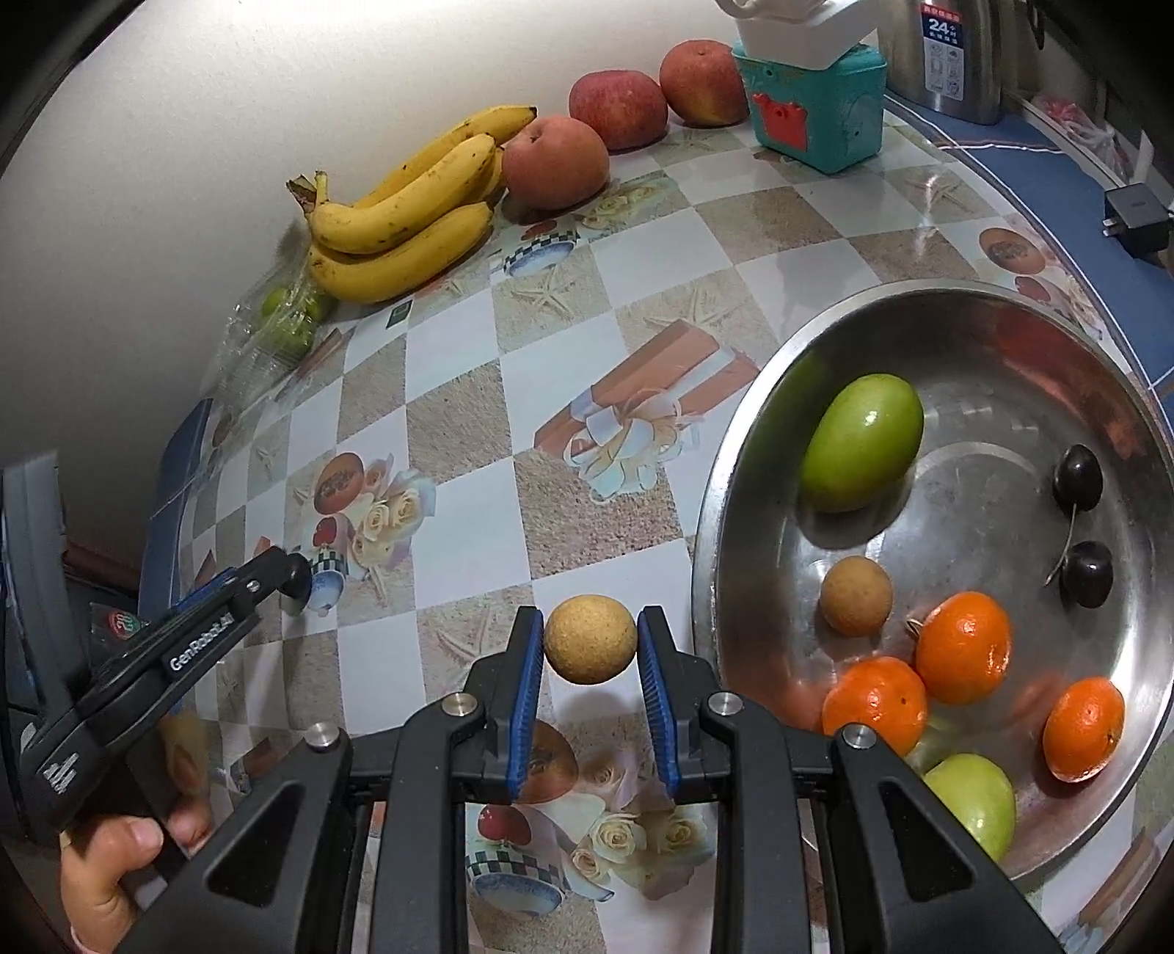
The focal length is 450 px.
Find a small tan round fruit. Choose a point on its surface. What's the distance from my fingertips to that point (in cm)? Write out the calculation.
Where the fingertips would meet: at (588, 628), depth ≈ 12.9 cm
Small tan round fruit: at (591, 641), depth ≈ 10.6 cm
Ahead = object depth − fingertip depth = 10.6 − 12.9 = -2.3 cm
Right of the fingertips ≈ 0.1 cm
Down from the fingertips ≈ -0.3 cm
Straight-line distance = √(ahead² + right² + down²) = √((-2.3)² + 0.1² + (-0.3)²) = 2.3 cm
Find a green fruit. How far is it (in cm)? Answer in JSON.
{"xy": [863, 442], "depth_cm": 12.3}
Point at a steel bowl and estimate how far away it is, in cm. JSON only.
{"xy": [742, 470], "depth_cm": 13.8}
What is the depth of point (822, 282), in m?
0.175
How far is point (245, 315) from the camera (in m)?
0.381
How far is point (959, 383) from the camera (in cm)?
13.7
